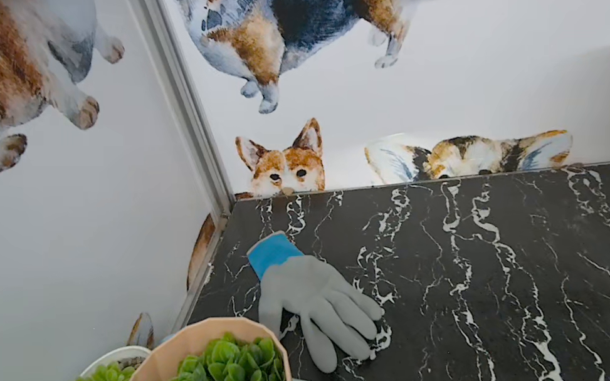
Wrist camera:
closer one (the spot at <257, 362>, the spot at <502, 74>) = The spot at <257, 362>
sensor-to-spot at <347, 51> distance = 58.9 centimeters
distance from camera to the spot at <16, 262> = 36.8 centimeters
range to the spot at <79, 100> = 45.8 centimeters
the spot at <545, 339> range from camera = 40.8 centimeters
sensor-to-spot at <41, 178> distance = 40.1 centimeters
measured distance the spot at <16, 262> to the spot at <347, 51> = 45.5 centimeters
